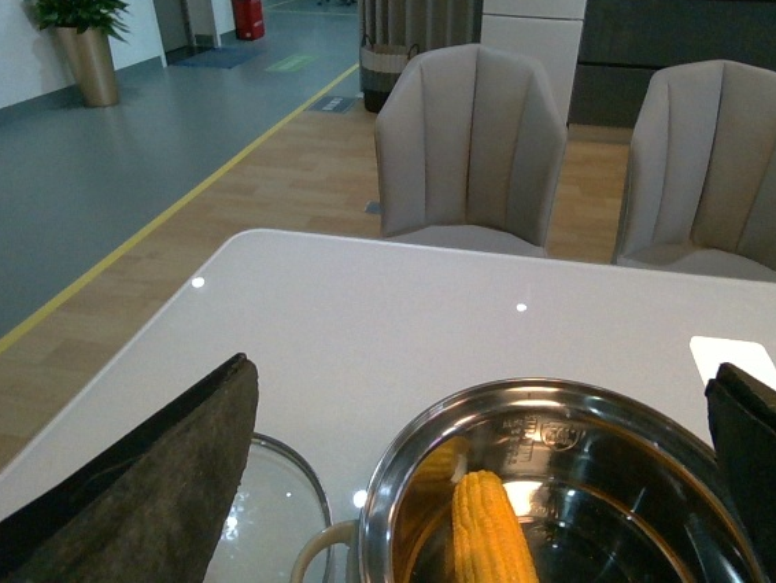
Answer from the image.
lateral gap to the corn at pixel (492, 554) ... Right: 2.6 cm
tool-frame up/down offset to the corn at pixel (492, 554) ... Down: 22.2 cm
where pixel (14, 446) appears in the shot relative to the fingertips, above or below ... Below
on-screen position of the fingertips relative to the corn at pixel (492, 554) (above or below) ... Above
